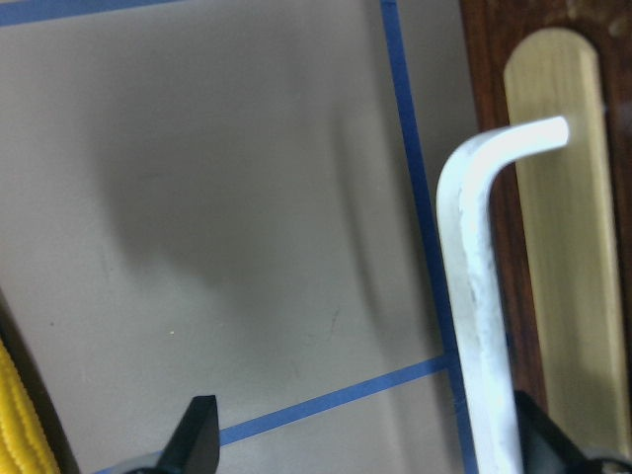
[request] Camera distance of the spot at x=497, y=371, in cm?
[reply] 12.6 centimetres
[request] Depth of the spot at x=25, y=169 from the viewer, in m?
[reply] 0.222 metres
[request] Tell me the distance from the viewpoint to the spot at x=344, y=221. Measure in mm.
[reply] 269 millimetres
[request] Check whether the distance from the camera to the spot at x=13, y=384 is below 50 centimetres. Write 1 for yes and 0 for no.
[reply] 1
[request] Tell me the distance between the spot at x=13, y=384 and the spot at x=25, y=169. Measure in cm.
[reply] 10.2 centimetres
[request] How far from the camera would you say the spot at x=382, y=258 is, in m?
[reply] 0.278 metres
